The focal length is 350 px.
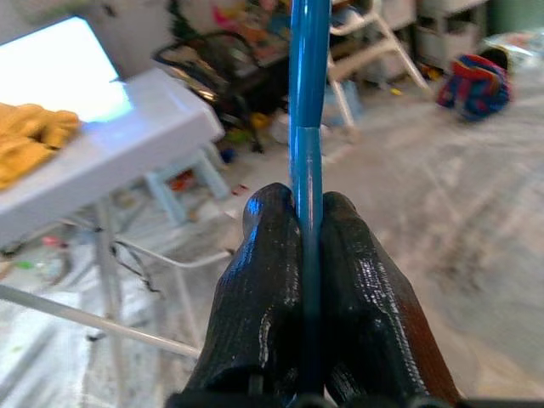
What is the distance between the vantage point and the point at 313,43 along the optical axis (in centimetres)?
8.4

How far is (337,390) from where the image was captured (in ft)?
0.208

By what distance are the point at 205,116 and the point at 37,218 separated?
0.256 metres

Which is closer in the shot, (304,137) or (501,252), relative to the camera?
(304,137)

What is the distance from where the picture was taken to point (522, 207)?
3.564ft

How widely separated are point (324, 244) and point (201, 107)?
44.8 centimetres

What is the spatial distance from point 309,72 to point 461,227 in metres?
1.196

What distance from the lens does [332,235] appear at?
0.072 m

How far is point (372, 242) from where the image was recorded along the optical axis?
0.071 meters

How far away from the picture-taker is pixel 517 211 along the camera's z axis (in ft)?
3.559

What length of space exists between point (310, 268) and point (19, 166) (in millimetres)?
572

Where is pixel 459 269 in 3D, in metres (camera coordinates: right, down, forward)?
(0.545, 0.198, 0.990)

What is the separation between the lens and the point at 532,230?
3.300ft

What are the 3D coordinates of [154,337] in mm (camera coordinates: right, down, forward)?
(-283, 330, 828)

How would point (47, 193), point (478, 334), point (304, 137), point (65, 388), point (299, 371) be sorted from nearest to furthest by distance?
point (299, 371), point (304, 137), point (47, 193), point (478, 334), point (65, 388)

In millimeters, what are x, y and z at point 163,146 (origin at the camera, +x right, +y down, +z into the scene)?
(-150, -75, 476)

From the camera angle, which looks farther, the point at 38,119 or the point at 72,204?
the point at 38,119

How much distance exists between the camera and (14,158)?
49.8cm

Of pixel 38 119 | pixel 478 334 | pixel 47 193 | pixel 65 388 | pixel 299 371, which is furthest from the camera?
pixel 65 388

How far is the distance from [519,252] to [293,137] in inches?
44.25

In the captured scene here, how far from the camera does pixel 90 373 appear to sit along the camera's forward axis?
3.797 feet

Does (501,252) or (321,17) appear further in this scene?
(501,252)

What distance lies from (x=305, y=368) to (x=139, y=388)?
118.9 centimetres
